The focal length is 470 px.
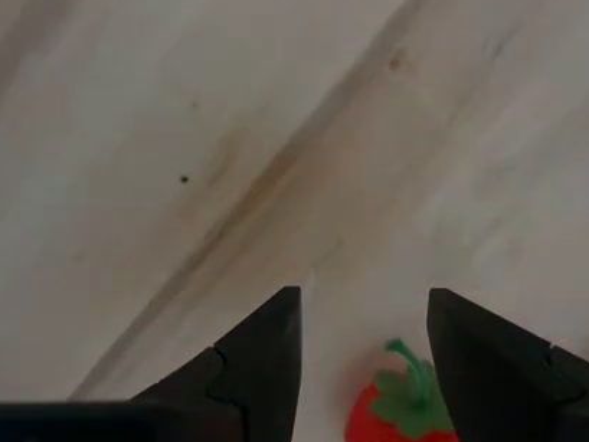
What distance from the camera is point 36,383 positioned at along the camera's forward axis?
14.1cm

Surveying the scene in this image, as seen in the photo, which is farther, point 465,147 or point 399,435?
point 465,147

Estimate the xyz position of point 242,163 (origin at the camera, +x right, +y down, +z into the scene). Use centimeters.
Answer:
(-1.5, -1.7, 14.1)

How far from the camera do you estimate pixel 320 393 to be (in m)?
0.155

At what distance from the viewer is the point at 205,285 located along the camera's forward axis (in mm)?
145

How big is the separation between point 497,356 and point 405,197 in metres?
0.085

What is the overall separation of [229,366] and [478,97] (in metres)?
0.123

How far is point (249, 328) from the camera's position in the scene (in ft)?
0.269

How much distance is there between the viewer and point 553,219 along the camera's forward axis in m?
0.159

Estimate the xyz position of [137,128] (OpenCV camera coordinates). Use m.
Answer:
(-0.044, -0.026, 0.136)

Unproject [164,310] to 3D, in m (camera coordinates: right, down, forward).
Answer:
(-0.039, 0.027, 0.144)

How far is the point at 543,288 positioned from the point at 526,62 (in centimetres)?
7.9

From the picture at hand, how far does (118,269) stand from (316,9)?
0.096 m

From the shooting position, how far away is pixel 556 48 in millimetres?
151

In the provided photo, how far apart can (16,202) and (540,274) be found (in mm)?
170

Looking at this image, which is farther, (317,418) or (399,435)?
(317,418)

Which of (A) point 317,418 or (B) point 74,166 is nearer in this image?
(B) point 74,166

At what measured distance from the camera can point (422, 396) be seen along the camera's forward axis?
13.9 centimetres

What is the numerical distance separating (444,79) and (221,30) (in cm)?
7.0

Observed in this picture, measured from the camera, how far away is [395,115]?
0.146 metres

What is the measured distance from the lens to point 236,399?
2.30 inches
